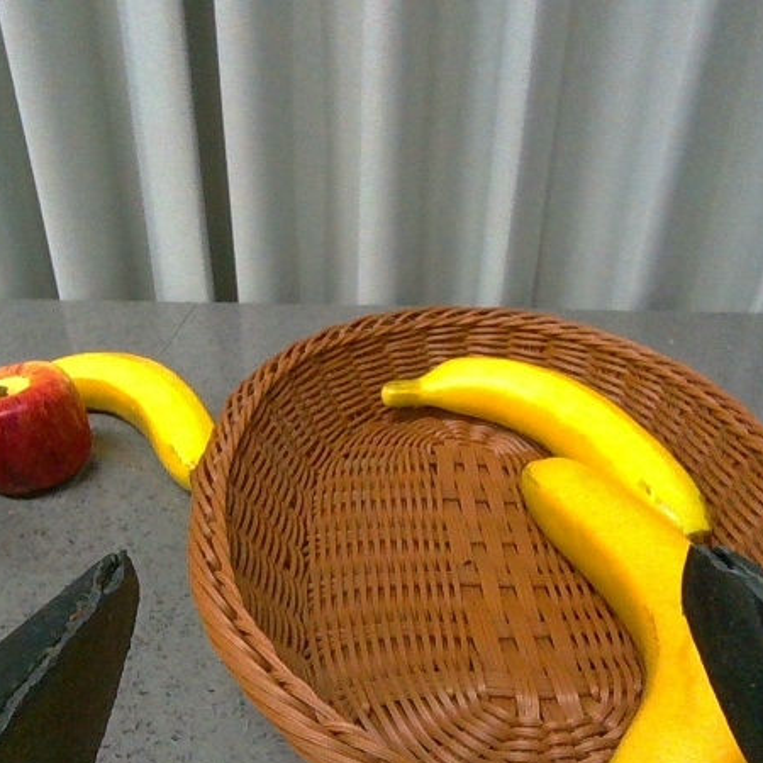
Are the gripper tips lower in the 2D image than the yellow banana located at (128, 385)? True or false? True
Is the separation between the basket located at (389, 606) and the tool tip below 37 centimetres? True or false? True
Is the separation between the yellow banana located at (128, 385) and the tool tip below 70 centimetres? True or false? True
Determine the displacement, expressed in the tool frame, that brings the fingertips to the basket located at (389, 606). Right 1.5 centimetres / down 14.6 centimetres / forward 13.4 centimetres
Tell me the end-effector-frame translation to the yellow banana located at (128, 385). Left 13.7 centimetres / down 12.4 centimetres / forward 29.4 centimetres
